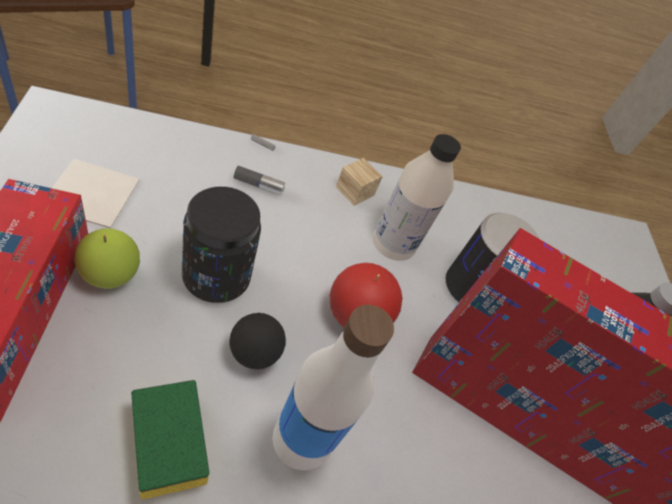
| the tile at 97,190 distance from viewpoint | 0.638 meters. |
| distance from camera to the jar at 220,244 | 0.505 meters. |
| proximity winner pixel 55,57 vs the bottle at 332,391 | The bottle at 332,391. |
